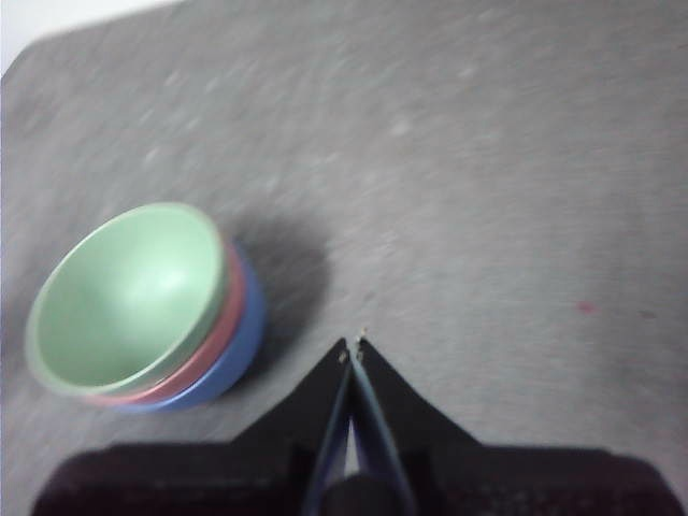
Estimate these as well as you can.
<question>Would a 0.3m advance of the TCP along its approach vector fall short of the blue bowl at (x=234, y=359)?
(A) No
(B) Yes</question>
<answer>A</answer>
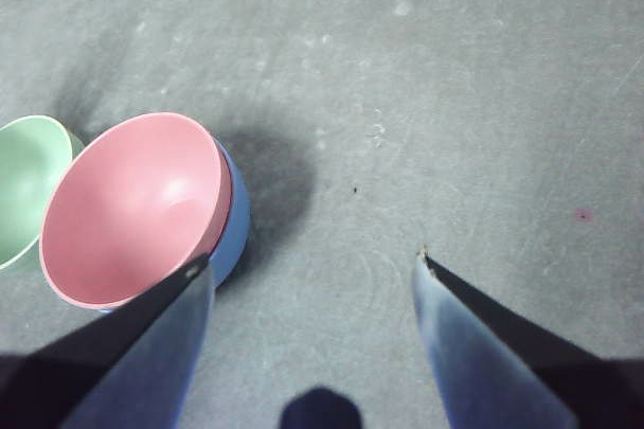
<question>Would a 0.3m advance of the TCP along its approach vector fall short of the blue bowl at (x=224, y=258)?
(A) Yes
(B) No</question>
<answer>B</answer>
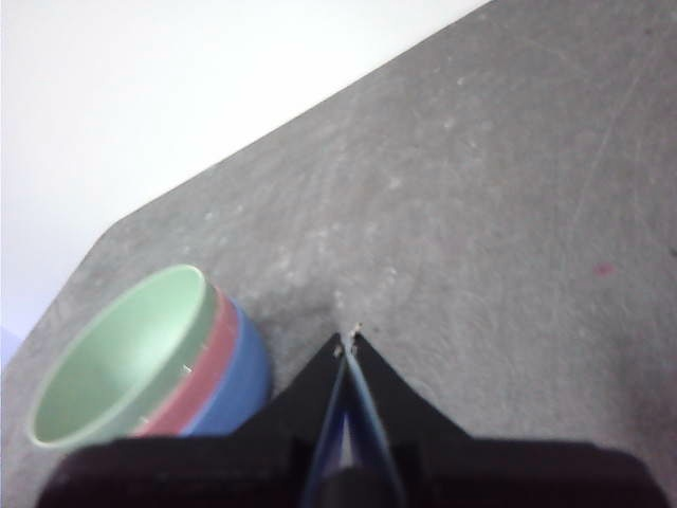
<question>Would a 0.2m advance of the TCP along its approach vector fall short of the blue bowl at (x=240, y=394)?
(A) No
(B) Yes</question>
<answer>A</answer>
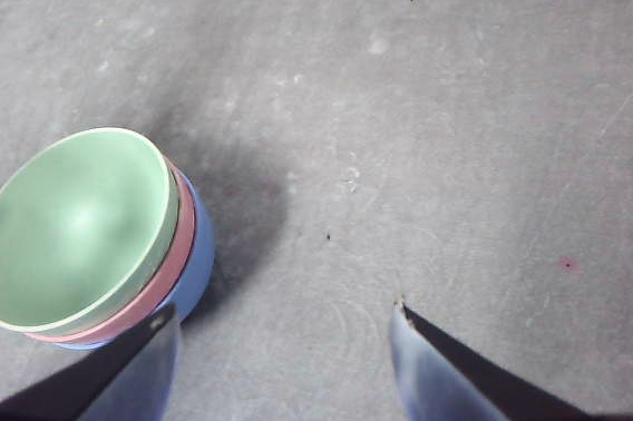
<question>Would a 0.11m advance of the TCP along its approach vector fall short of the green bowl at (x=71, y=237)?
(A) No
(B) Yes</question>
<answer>B</answer>
